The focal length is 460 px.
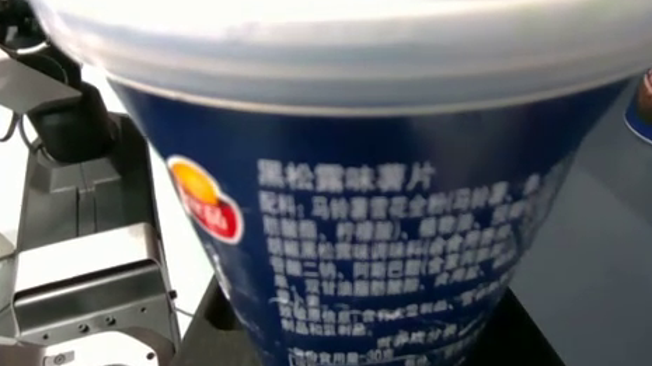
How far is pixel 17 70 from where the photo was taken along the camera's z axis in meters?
0.440

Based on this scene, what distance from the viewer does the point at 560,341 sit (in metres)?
0.244

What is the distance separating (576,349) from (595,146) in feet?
0.547

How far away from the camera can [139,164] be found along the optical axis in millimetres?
540

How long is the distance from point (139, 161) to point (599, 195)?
1.536ft

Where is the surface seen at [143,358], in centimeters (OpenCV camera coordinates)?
(-16.1, 15.4, 38.9)

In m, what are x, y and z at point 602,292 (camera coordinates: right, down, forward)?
(0.156, 0.062, 0.264)

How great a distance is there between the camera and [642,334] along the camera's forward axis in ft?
0.808

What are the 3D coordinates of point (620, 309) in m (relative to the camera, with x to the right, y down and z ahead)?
(0.162, 0.070, 0.257)

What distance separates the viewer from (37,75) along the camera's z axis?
453 mm

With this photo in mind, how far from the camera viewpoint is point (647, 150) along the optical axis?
0.338 metres

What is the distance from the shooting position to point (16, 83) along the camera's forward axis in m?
0.446

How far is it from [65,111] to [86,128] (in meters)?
0.029

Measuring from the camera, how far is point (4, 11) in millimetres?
418

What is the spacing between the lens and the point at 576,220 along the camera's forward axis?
29.9cm
